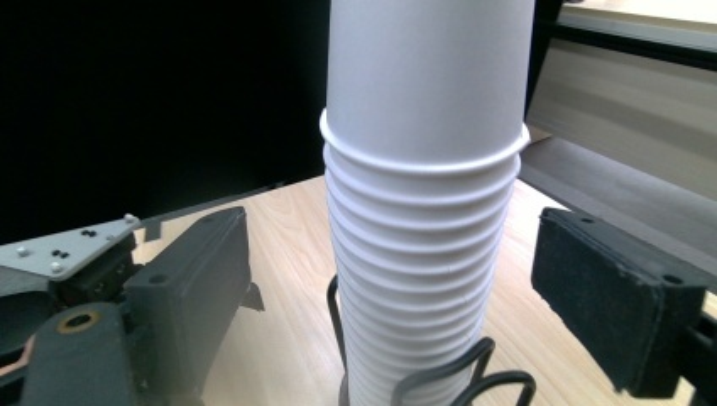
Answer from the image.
Measured from the camera, the cups at pixel (423, 210) is fourteen centimetres away.
Measured from the camera, the spot at pixel (425, 241) is fifteen centimetres away.
Measured from the camera, the spot at pixel (142, 291) is six centimetres away.
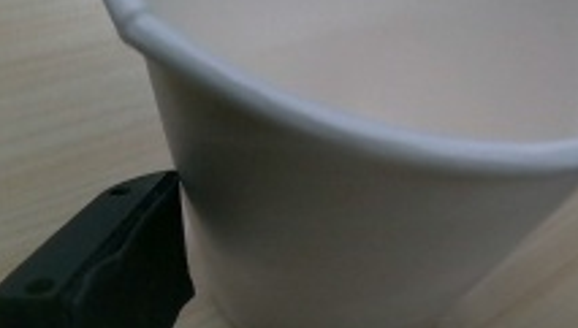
Measured from the camera, the spot at pixel (343, 6) is twelve centimetres away.
Measured from the camera, the spot at pixel (55, 288) is six centimetres away.
Measured from the camera, the spot at pixel (166, 302) is nine centimetres away.
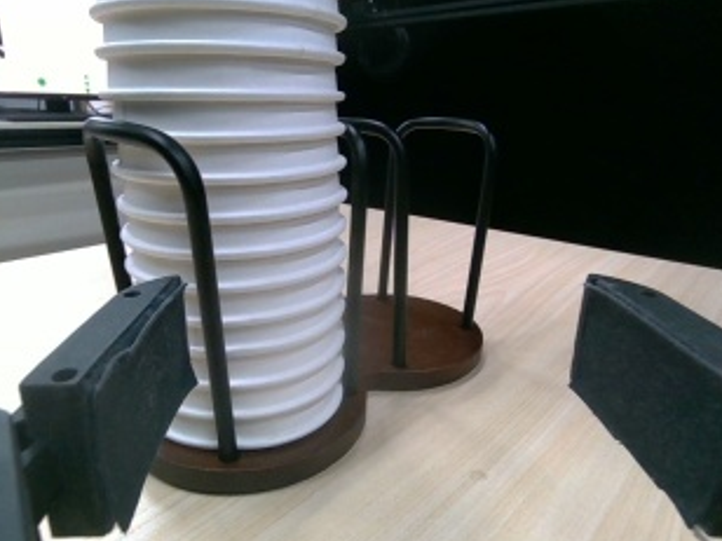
Measured from the camera, the spot at pixel (383, 94) is one hundred forty-nine centimetres away.
Measured from the camera, the spot at pixel (685, 434) is seven centimetres away.
Measured from the camera, the spot at pixel (493, 92) is one hundred nineteen centimetres away.
